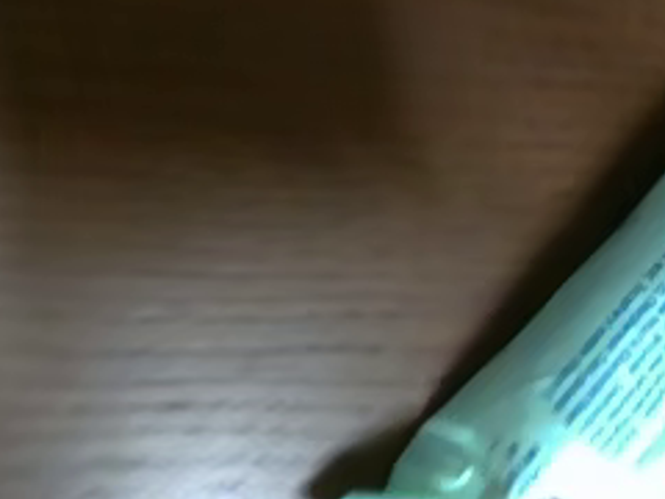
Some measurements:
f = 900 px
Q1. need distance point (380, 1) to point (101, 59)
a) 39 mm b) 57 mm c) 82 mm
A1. a)

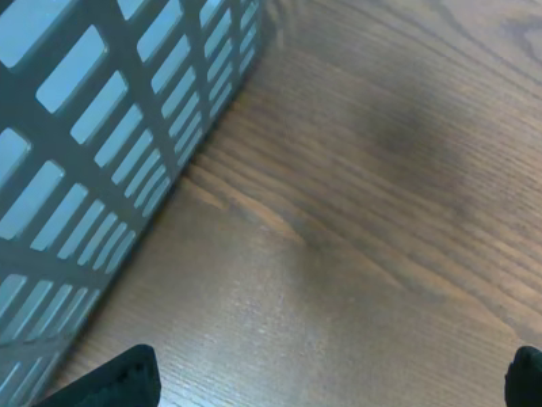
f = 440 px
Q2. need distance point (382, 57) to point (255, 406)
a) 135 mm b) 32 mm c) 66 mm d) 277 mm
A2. d)

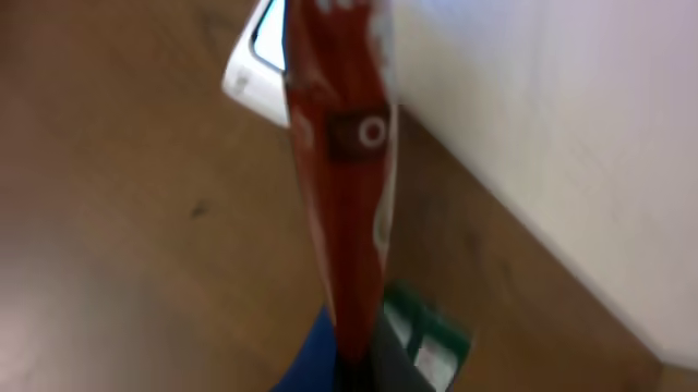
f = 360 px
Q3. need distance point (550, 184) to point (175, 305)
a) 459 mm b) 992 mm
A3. a)

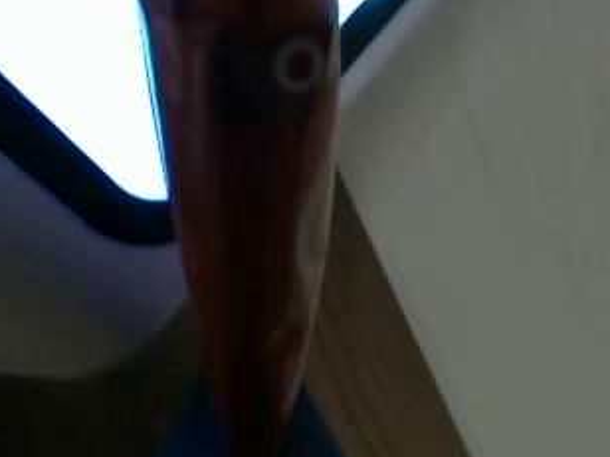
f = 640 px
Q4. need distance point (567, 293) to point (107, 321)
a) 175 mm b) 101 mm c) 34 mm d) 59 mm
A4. a)

